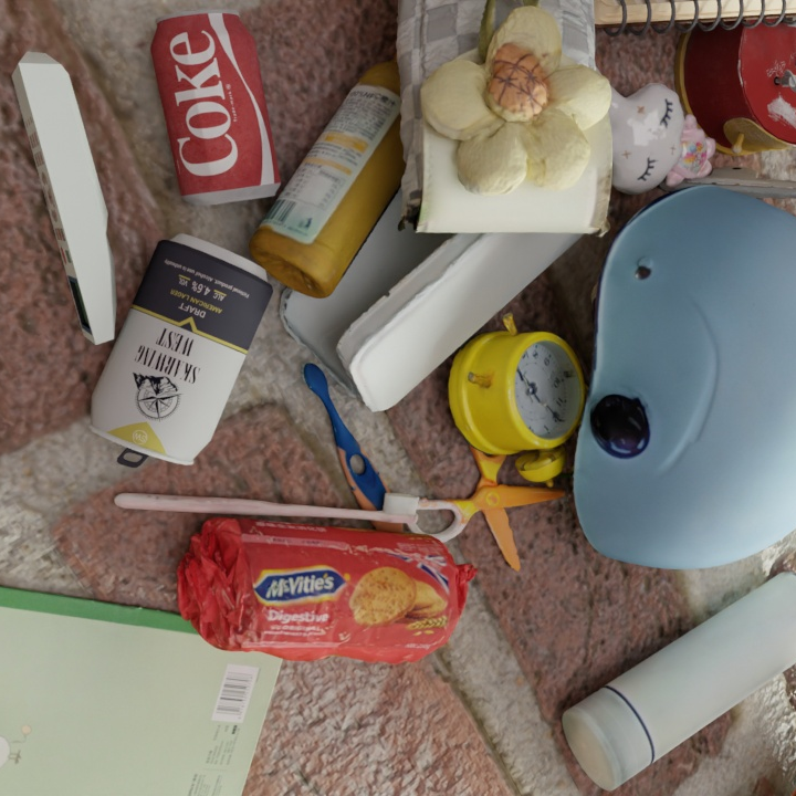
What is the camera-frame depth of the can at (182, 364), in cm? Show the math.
Edge pixels: (221, 247), (127, 465)
Real size across the view: about 12.9 cm
Size in the image = sqrt((221 - 127)^2 + (465 - 247)^2) = 237 px
Focal length: about 1010 px
Depth = focal length * real size / size in the image = 1010 * 12.9 / 237 = 55.0 cm
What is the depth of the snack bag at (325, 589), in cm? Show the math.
Edge pixels: (177, 580), (464, 608)
Real size across the view: about 17.3 cm
Size in the image = sqrt((464 - 177)^2 + (608 - 580)^2) = 288 px
Depth = focal length * real size / size in the image = 1010 * 17.3 / 288 = 60.7 cm
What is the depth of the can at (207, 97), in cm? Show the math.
Edge pixels: (196, 12), (233, 202)
Real size across the view: about 10.5 cm
Size in the image = sqrt((233 - 196)^2 + (202 - 12)^2) = 194 px
Depth = focal length * real size / size in the image = 1010 * 10.5 / 194 = 54.7 cm
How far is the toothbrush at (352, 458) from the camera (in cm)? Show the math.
Edge pixels: (306, 363), (390, 531)
Real size across the view: about 11.8 cm
Size in the image = sqrt((390 - 306)^2 + (531 - 363)^2) = 188 px
Depth = focal length * real size / size in the image = 1010 * 11.8 / 188 = 63.4 cm
